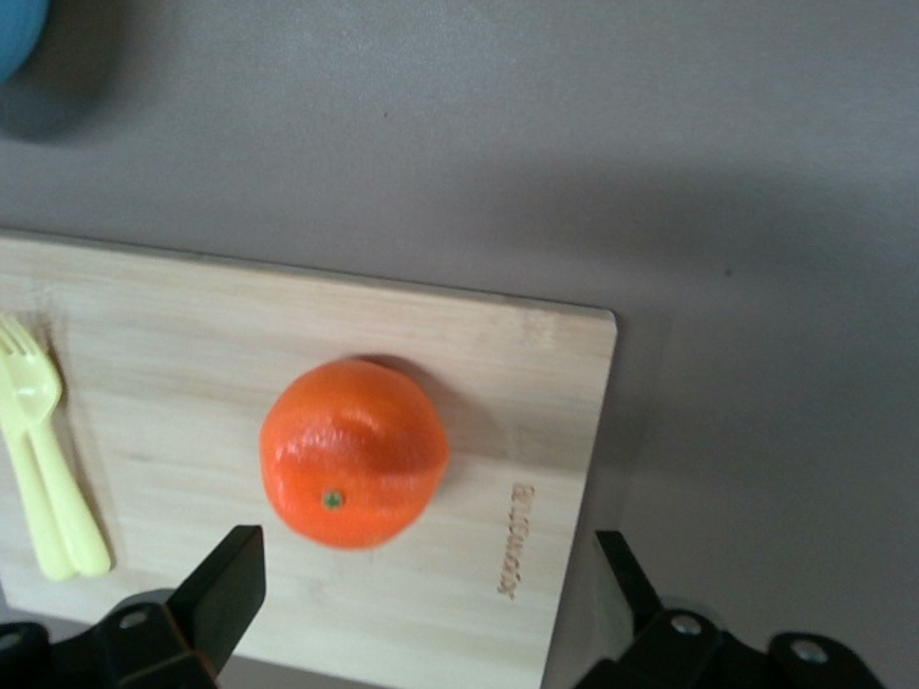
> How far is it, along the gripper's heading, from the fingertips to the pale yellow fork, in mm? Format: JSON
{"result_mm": 116}
